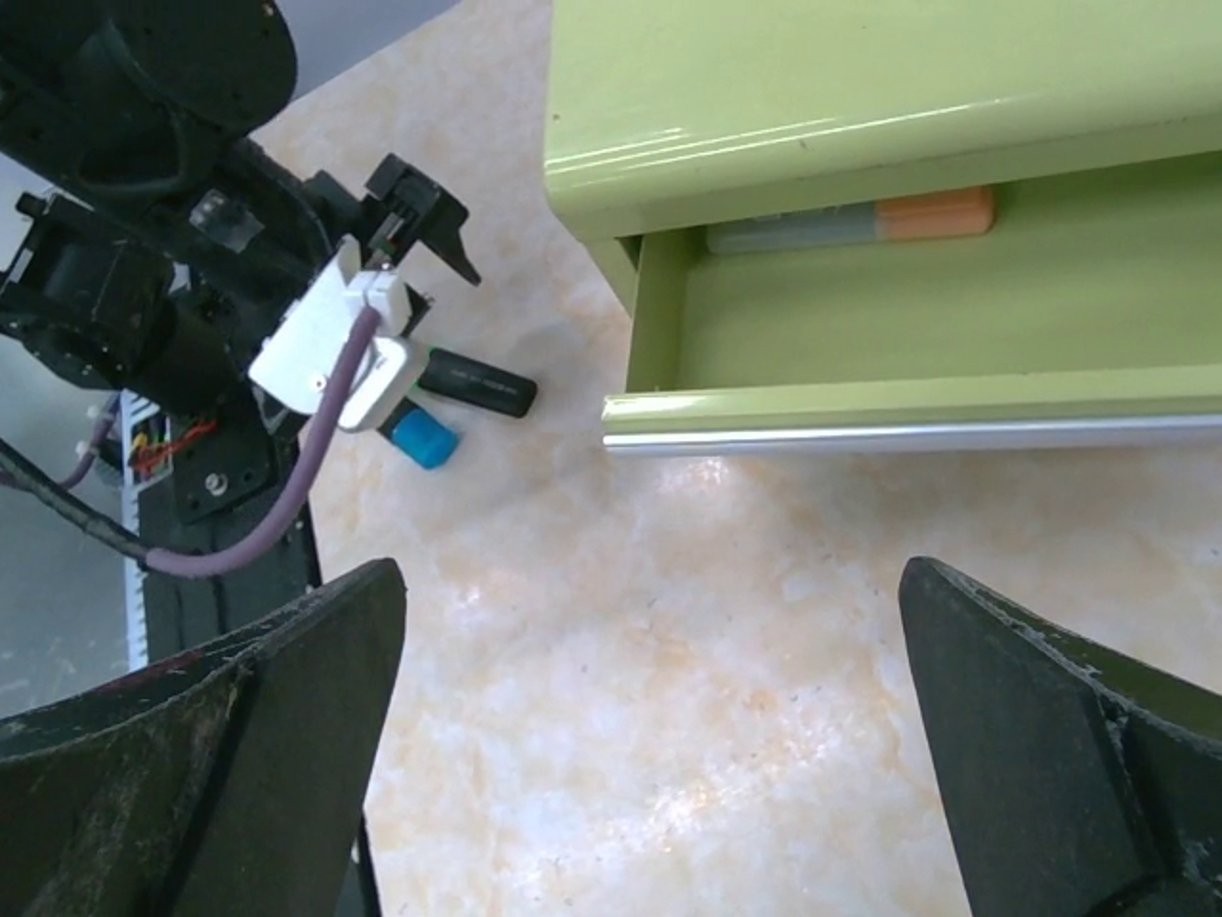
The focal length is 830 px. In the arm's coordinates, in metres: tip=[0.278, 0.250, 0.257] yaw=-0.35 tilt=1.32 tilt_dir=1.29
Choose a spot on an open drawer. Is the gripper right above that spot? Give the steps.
Open drawer: pixel (1011, 316)
Going straight down, the gripper lands at: (812, 739)
Gap right in the picture ≈ 0.099 m
Gap up in the picture ≈ 0.144 m
Picture right, in the arm's axes = (cos(yaw), sin(yaw)) = (cos(-0.35), sin(-0.35)) = (0.939, -0.343)
Picture up, in the arm's axes = (-sin(yaw), cos(yaw)) = (0.343, 0.939)
Move = gap right × picture right + gap up × picture up = 0.099 × (0.939, -0.343) + 0.144 × (0.343, 0.939) = (0.142, 0.101) m
New position = tip + move = (0.278, 0.250) + (0.142, 0.101) = (0.420, 0.351) m
Distance to move = √(0.142² + 0.101²) = 0.174 m
Lined up (within 0.02 m)? 0.174 ≥ 0.02, so no
